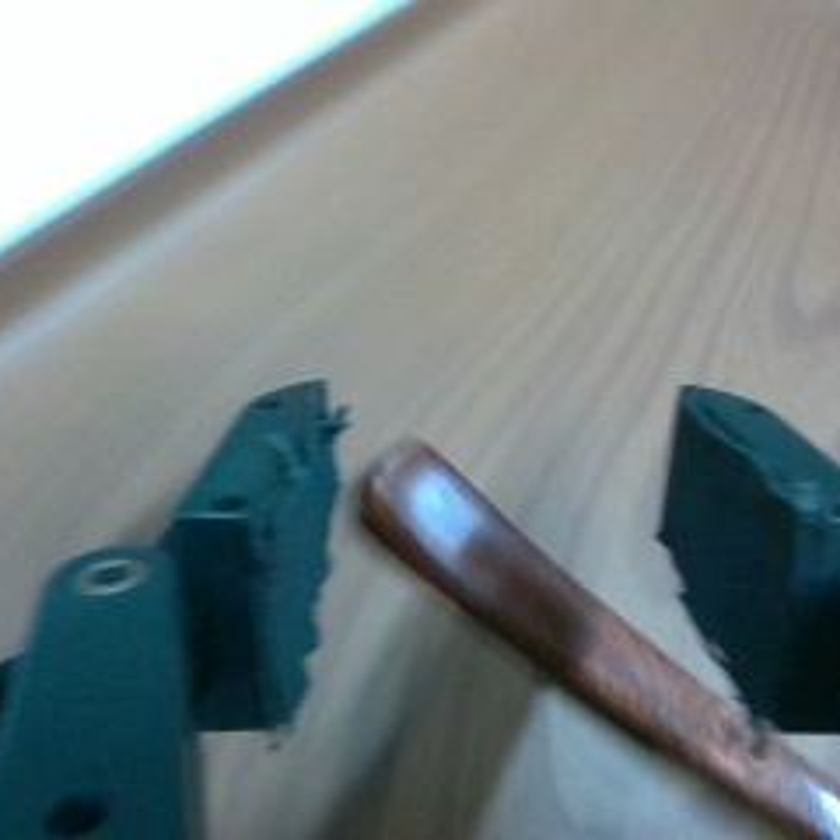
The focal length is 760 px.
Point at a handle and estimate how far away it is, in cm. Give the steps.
Position in the image: (530, 607)
Edge pixels: (585, 701), (641, 633)
Apparent span = sqrt((641 - 585)^2 + (701 - 633)^2) = 88 px
Real span: about 1.1 cm
Distance from the camera = focal length * real span / apparent span = 760 * 1.1 / 88 = 9.5 cm
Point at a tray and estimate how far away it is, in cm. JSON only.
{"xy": [666, 225], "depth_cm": 18.3}
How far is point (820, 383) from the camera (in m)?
0.166
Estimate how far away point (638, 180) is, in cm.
19.1
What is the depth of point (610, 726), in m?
0.099
